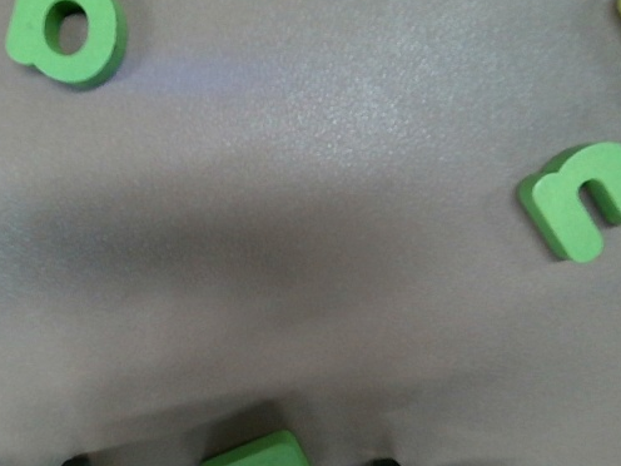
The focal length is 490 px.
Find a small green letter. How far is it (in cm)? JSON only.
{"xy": [43, 8], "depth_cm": 10.9}
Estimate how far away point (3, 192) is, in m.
0.12
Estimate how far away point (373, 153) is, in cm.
11.8
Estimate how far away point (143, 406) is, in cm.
13.5
